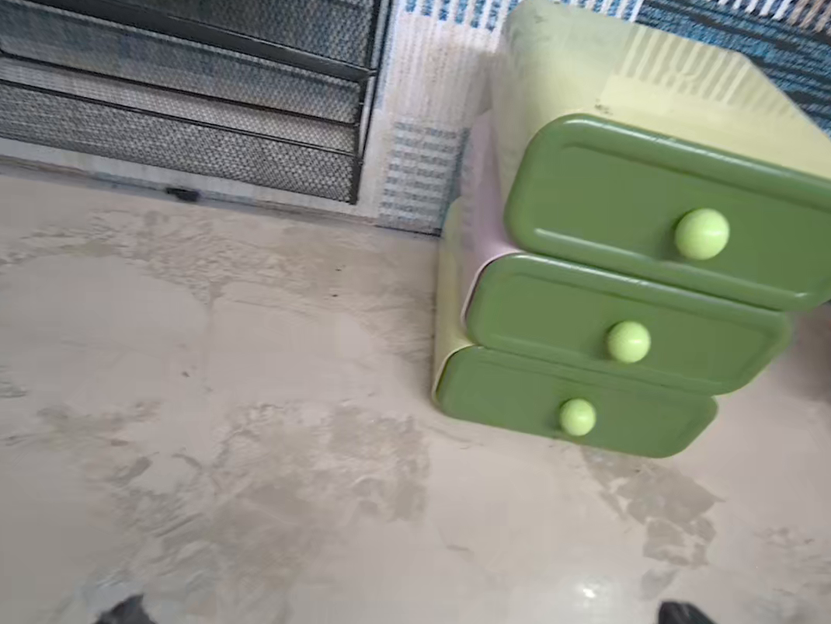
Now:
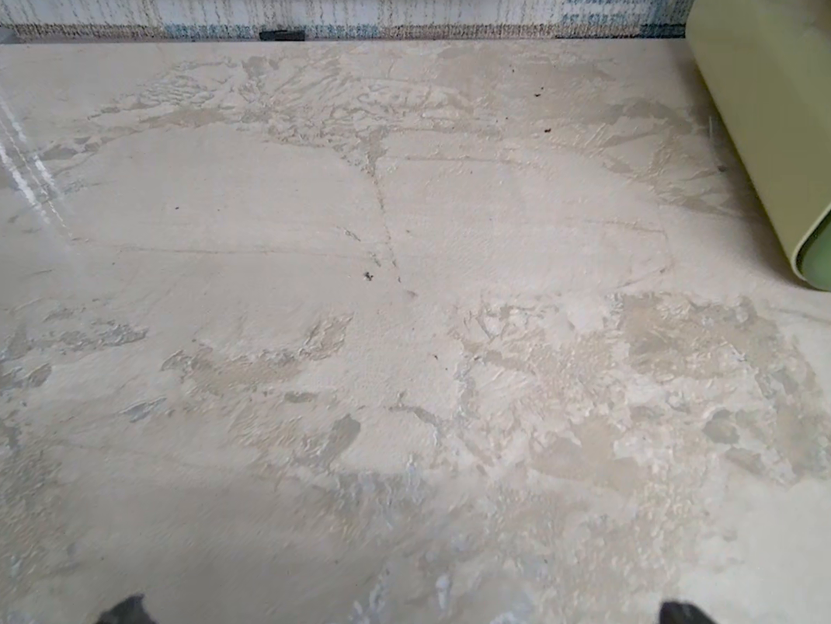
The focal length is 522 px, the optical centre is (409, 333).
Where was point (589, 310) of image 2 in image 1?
[315, 413]
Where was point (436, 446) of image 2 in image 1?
[194, 480]
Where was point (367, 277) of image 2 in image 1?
[185, 375]
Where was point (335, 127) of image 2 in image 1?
[195, 271]
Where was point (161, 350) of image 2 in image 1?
[37, 404]
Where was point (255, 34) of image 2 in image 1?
[162, 189]
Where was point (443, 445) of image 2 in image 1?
[198, 480]
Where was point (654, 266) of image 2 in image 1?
[367, 391]
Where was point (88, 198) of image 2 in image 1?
[8, 297]
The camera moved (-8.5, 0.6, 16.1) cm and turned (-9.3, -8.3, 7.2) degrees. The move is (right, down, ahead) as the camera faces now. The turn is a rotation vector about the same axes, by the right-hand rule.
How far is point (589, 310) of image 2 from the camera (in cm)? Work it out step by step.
Match in image 1: (315, 413)
Lens distortion: small
Corrected for the turn = (315, 413) rotated by (9.3, 8.3, -7.2) degrees = (397, 333)
Disparity in x = 397 - 589 = -192 px
Pixels from centre = 397 - 409 = -12 px
Depth = (focal length × move right - pixels from centre × move ahead) / disparity = (522 × (-8.5) - (-12) × 16.1) / (-192) = (-4437 - (-193.2)) / (-192) = -4243.8 / (-192) = 22.1 cm
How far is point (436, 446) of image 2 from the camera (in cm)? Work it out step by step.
Match in image 1: (194, 480)
Lens distortion: small, but non-square pixels can throw off triangulation
Estimated depth ≈ 18.4 cm
